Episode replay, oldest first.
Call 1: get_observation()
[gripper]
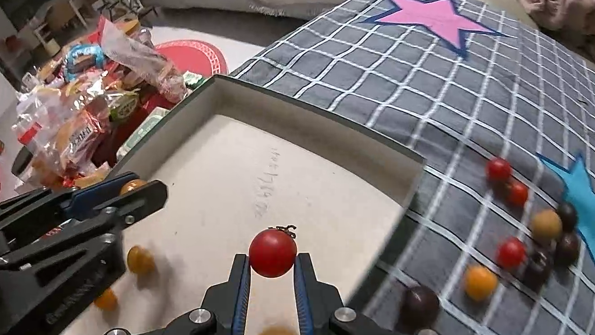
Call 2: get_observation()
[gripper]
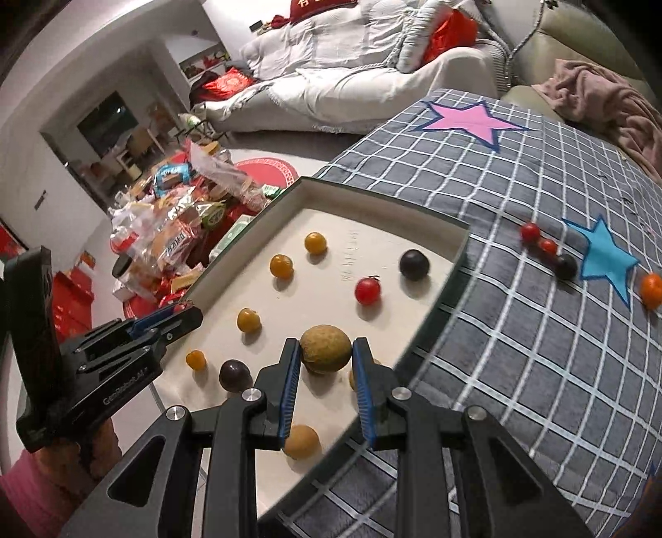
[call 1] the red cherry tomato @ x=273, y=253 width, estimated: 2.1 cm
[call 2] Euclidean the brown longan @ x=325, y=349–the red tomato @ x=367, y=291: 9.5 cm
